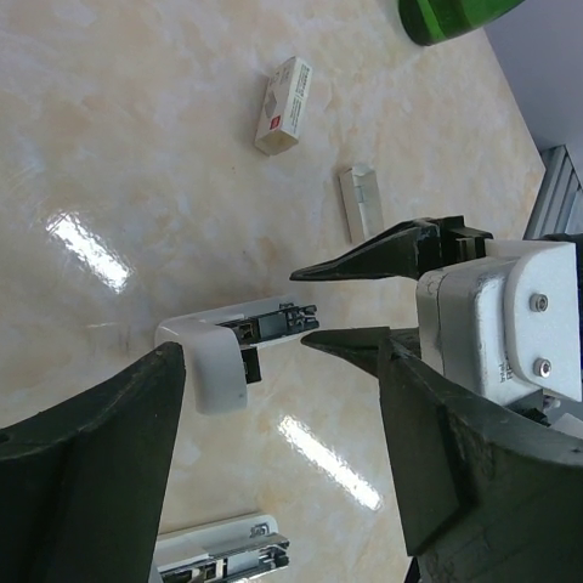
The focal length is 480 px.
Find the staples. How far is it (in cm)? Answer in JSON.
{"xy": [284, 108], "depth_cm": 29.0}
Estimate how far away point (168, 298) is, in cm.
26.6
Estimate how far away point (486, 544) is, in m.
0.069
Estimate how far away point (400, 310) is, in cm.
40.5
